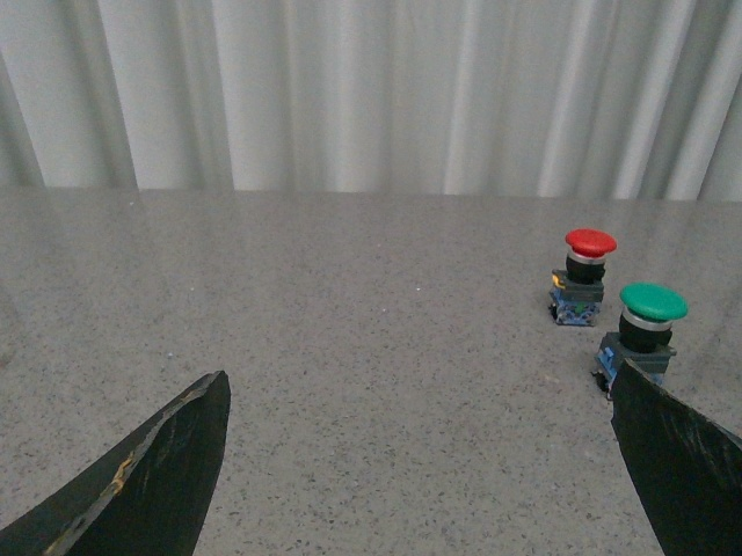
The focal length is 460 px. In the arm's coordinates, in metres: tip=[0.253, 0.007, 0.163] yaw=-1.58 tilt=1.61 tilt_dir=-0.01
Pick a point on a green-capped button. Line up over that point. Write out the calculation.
Green-capped button: pixel (652, 304)
Spot straight below the gripper: below the image
Gap right in the image ≈ 0.167 m
Gap up in the image ≈ 0.165 m
Image right, in the arm's axes = (cos(yaw), sin(yaw)) = (cos(-1.58), sin(-1.58)) = (-0.009, -1.000)
Image up, in the arm's axes = (-sin(yaw), cos(yaw)) = (1.000, -0.009)
Move = gap right * image right + gap up * image up = 0.167 * (-0.009, -1.000) + 0.165 * (1.000, -0.009) = (0.163, -0.168) m
Target = tip + move = (0.253, 0.007) + (0.163, -0.168) = (0.416, -0.161) m
Distance to move = sqrt(0.163^2 + (-0.168)^2) = 0.234 m
Lined up already (within 0.02 m)? 0.234 >= 0.02, so no
